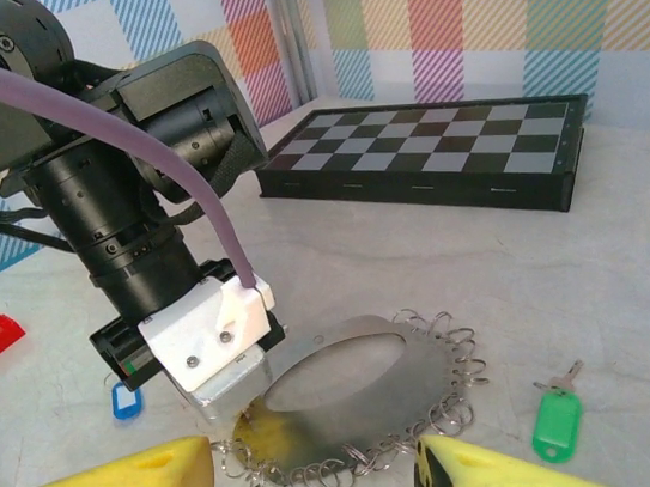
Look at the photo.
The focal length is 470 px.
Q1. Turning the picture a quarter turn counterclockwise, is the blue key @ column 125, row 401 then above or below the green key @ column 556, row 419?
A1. Below

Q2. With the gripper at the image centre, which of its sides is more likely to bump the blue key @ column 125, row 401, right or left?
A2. Left

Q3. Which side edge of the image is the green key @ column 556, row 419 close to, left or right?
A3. Right

